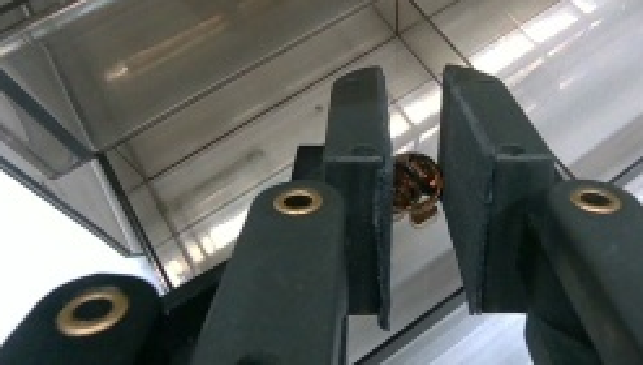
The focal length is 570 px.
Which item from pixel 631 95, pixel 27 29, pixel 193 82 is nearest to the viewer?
pixel 27 29

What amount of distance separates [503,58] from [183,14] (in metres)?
0.09

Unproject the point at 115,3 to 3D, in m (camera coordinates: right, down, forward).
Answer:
(-0.028, -0.024, 0.077)

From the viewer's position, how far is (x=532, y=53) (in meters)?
0.14

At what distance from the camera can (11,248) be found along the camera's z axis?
0.14m

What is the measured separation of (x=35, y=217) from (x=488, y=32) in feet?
0.39

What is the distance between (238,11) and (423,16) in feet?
0.22

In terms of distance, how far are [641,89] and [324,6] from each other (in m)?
0.08

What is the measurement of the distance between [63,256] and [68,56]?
6.6 centimetres

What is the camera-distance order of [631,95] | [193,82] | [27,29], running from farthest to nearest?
1. [631,95]
2. [193,82]
3. [27,29]

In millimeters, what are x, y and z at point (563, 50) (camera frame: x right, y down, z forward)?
(62, -33, 137)

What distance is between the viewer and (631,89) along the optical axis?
0.13 m

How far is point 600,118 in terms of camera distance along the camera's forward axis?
0.13 m

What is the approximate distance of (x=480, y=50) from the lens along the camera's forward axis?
139mm

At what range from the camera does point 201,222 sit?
0.13 metres

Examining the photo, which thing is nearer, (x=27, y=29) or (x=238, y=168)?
(x=27, y=29)

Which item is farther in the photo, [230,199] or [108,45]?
[230,199]

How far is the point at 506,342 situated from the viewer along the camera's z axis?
0.369ft

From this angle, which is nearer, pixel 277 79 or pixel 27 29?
pixel 27 29

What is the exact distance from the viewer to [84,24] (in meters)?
0.08

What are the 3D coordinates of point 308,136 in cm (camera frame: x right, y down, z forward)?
(-0.3, -1.1, 13.5)

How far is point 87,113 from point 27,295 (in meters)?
0.06

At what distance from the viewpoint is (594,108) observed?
5.10 inches
